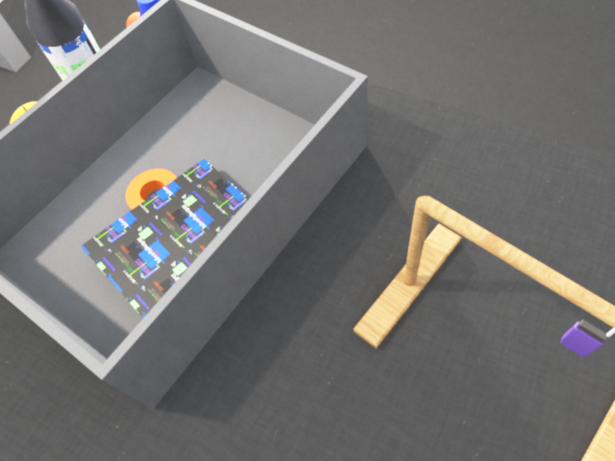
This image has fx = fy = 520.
Q: the bottle seen at column 57, row 27 vs pixel column 2, row 292, which is further away
Reply in plain English.
A: Of the pair the bottle seen at column 57, row 27 and pixel column 2, row 292, the one farther out is the bottle seen at column 57, row 27.
Q: Does the plug seen at column 584, row 339 lie beyond 90 cm of the camera?
A: no
Q: Okay, pixel column 212, row 388 versus pixel column 483, row 45: which one's closer to the camera? Reply in plain English.
A: Of the two, pixel column 212, row 388 and pixel column 483, row 45, the one nearest the camera is pixel column 212, row 388.
Q: Estimate the camera's range to the book seen at column 164, row 235. Roughly is fine. Reply in plain English.
A: The depth of the book seen at column 164, row 235 is 59 cm.
Q: Which lies at the greater depth: pixel column 265, row 120 or pixel column 158, row 240? Reply in plain English.
A: Of pixel column 265, row 120 and pixel column 158, row 240, the one farther from the camera is pixel column 265, row 120.
